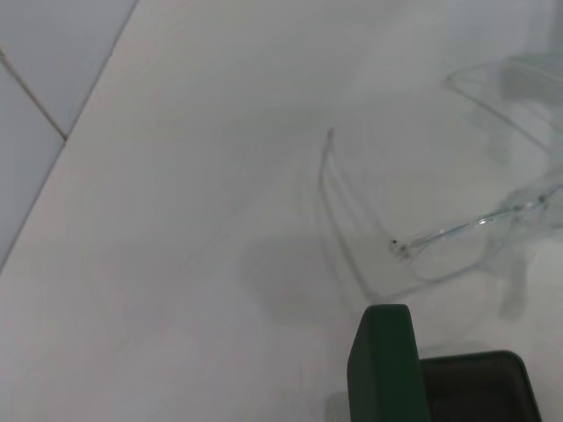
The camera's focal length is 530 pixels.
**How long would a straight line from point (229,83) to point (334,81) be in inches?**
approximately 4 in

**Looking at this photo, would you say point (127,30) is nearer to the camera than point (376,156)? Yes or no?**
no

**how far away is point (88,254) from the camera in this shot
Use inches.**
approximately 15 in

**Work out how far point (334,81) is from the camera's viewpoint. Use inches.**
approximately 17 in

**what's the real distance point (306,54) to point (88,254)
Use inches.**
approximately 10 in

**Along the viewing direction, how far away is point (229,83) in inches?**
approximately 18 in

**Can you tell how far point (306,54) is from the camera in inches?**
approximately 18 in

